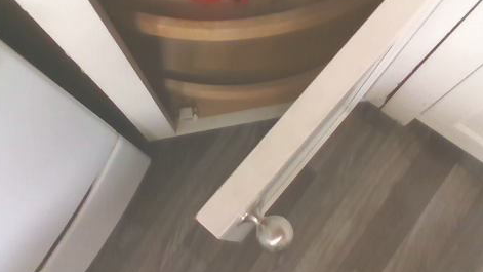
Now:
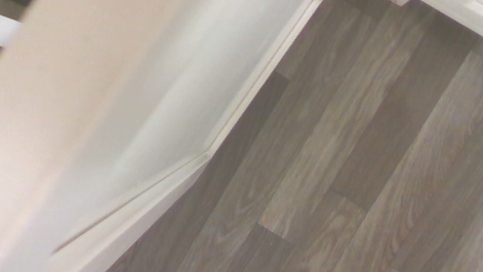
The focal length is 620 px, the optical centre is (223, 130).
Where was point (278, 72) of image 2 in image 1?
[309, 166]
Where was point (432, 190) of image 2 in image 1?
[425, 270]
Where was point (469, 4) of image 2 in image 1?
[455, 125]
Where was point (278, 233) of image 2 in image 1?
out of view
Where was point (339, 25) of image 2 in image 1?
[358, 135]
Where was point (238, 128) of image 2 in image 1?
[274, 207]
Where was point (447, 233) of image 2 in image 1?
out of view
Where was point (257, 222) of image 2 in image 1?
out of view
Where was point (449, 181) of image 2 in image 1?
[438, 263]
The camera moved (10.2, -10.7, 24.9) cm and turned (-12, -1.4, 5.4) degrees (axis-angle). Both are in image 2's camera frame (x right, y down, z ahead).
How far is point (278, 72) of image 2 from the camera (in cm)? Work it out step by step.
Same point in image 1: (309, 166)
Lens distortion: small
With the camera's turn undone = (309, 166) rotated by (12, 1.4, -5.4) degrees = (322, 26)
Disparity in y = 26 − 72 = -46 px
Pixels from centre = 26 − 130 = -104 px
Depth = (focal length × move down − pixels from centre × move ahead) ÷ disparity = (620 × (-10.7) − (-104) × 24.9) ÷ (-46) = (-6634 − (-2589.6)) ÷ (-46) = -4044.4 ÷ (-46) = 87.9 cm
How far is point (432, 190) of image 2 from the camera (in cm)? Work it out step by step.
Same point in image 1: (425, 270)
Lens distortion: small
With the camera's turn undone = (425, 270) rotated by (12, 1.4, -5.4) degrees = (443, 119)
Disparity in y = 119 − 190 = -71 px
Pixels from centre = 119 − 130 = -11 px
Depth = (focal length × move down − pixels from centre × move ahead) ÷ disparity = (620 × (-10.7) − (-11) × 24.9) ÷ (-71) = (-6634 − (-273.9)) ÷ (-71) = -6360.1 ÷ (-71) = 89.6 cm
